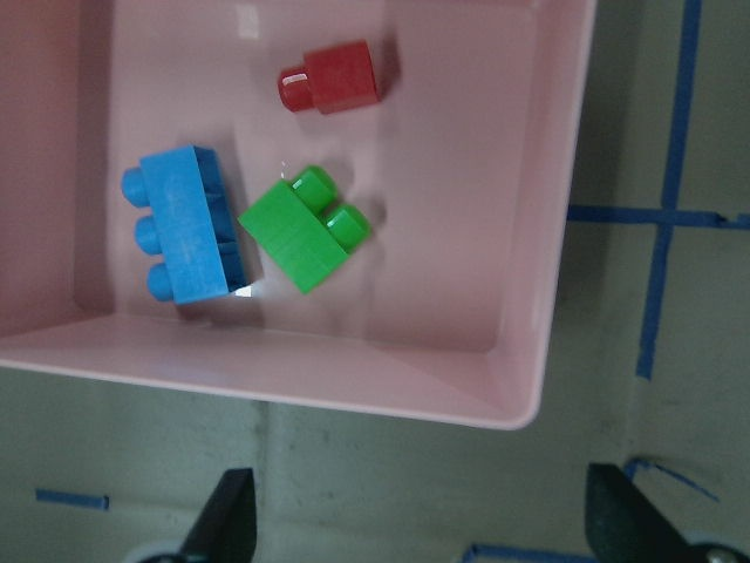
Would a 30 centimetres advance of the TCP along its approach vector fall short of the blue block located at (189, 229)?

no

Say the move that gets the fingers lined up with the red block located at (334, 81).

3.7 centimetres left / 15.6 centimetres up

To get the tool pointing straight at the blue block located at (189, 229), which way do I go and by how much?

13.0 centimetres left / 7.0 centimetres up

